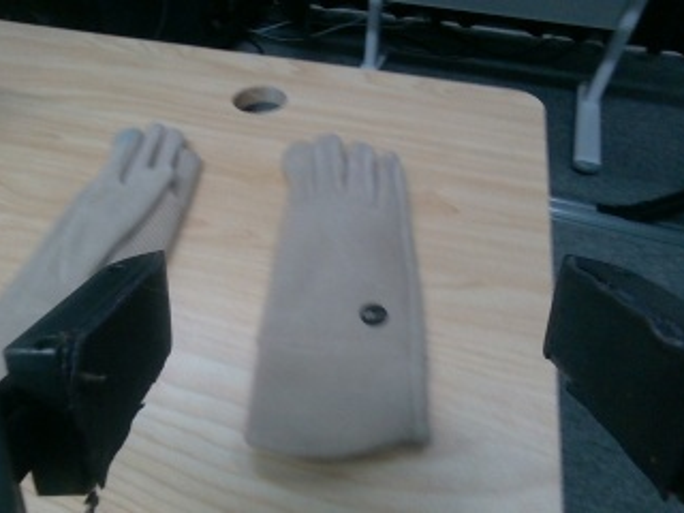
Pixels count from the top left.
Q1. Ignore everything else; how wide is the beige fabric glove at (338, 407), in inches? Format: JSON
A1. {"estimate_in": 3.4}

Q2. The beige fabric glove at (338, 407) and the small dark round badge at (372, 315): which one is nearer to the camera? Format: JSON
A2. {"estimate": "beige fabric glove"}

